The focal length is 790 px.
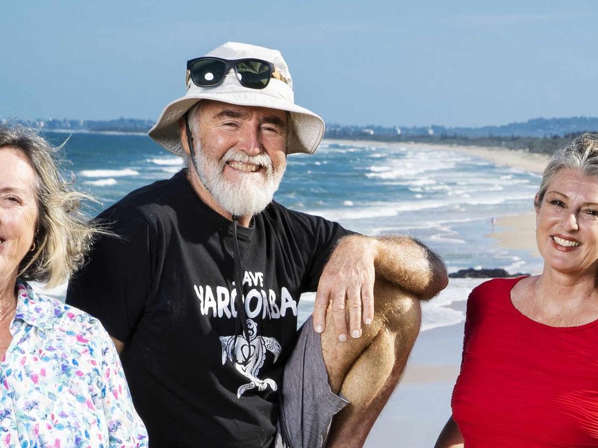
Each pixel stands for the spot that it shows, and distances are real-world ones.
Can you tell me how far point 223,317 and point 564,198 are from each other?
1.30m

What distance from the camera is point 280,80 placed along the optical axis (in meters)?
3.31

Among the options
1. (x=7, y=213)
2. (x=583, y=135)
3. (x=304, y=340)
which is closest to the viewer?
(x=7, y=213)

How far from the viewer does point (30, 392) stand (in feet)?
7.06

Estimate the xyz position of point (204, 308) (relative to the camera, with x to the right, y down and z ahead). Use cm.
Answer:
(-36, 32, 297)

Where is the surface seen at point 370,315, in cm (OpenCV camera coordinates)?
(26, 33, 288)

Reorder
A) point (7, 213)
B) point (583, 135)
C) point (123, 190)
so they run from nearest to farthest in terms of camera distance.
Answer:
point (7, 213), point (583, 135), point (123, 190)

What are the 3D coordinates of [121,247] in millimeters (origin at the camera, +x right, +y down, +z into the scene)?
(-649, 86, 2875)

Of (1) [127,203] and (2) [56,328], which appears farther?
(1) [127,203]

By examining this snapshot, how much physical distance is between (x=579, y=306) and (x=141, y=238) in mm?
1550

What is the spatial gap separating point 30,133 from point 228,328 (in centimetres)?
107

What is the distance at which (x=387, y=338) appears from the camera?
10.6 feet

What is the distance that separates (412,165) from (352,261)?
50167 mm

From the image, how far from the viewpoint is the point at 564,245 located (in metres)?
2.63

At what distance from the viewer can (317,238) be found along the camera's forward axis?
3.46 m

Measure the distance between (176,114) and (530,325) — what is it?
1669 millimetres

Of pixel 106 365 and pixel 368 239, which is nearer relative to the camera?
pixel 106 365

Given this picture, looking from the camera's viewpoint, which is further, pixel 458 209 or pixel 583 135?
pixel 458 209

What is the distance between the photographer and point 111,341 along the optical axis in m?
2.38

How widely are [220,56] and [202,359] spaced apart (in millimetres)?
1246

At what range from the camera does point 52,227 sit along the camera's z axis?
94.7 inches

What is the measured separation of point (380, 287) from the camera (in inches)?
127

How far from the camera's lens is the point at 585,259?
2599 millimetres
